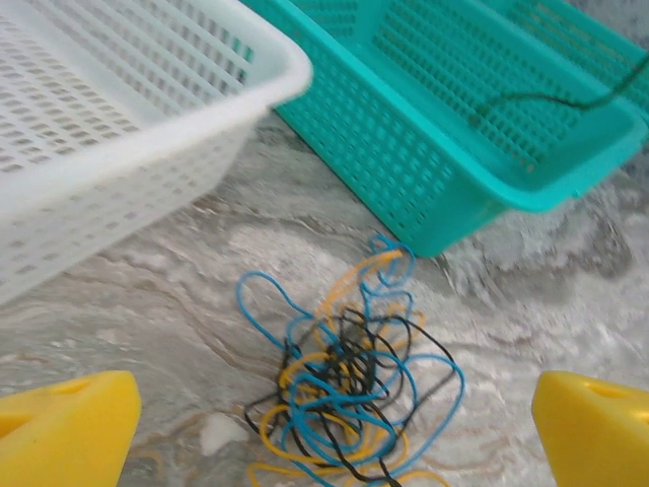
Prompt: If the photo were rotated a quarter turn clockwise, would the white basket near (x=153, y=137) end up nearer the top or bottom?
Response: Top

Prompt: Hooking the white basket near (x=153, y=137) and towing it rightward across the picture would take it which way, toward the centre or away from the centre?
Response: Toward the centre

